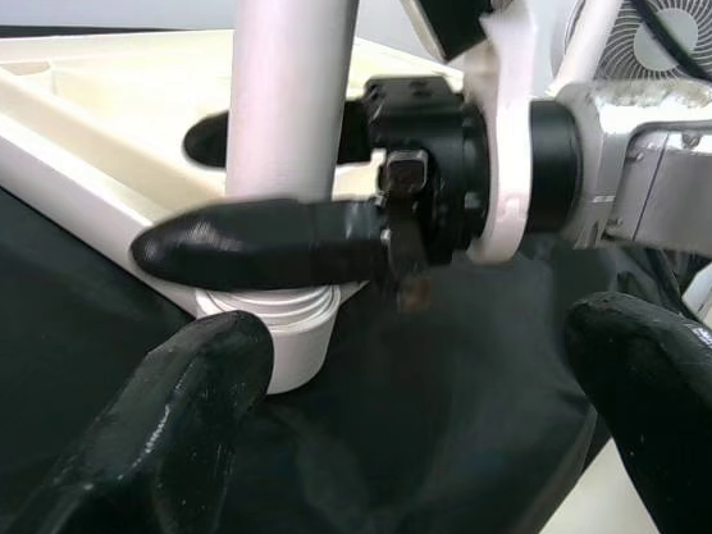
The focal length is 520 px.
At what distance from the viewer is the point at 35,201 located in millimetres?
272

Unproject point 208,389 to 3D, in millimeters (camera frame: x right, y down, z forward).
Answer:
(-21, 17, 73)

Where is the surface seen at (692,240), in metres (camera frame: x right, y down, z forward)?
(0.108, -0.009, 0.161)

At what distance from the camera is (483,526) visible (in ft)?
0.631

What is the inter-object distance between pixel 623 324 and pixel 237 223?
109 millimetres

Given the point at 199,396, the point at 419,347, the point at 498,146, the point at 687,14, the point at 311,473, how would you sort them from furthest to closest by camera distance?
the point at 687,14 > the point at 419,347 > the point at 311,473 > the point at 498,146 > the point at 199,396

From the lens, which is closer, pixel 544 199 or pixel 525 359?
pixel 544 199

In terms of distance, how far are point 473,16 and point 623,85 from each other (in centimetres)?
6.1

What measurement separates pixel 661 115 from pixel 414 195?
7.8cm

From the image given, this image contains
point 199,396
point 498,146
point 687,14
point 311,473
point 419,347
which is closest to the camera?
point 199,396

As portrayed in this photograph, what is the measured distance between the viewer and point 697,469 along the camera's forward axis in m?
0.064

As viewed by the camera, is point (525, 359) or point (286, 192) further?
point (525, 359)

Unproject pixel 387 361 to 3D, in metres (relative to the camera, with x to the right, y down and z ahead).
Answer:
(0.016, 0.046, 0.252)

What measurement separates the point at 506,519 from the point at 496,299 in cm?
14.4

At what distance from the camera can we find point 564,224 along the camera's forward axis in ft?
0.538

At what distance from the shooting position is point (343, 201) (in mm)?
159

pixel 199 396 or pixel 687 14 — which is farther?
pixel 687 14

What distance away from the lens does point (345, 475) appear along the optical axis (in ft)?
0.647

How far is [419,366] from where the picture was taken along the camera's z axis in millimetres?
253

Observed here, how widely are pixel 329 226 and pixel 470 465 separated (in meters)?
0.124

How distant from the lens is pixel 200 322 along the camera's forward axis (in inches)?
3.55

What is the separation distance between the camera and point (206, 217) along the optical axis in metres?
0.155
